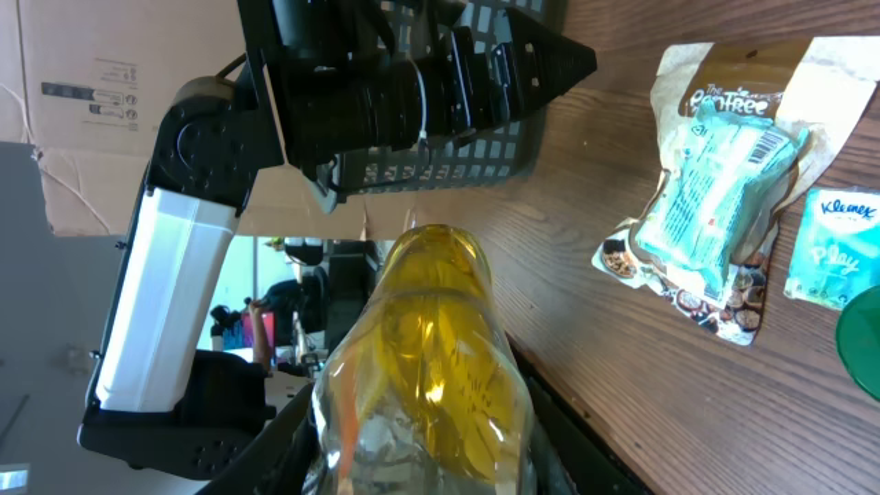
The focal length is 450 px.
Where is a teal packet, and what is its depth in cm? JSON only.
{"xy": [835, 267], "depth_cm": 27.9}
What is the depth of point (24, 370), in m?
3.437
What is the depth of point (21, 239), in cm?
325.9
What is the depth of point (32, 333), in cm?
341.0
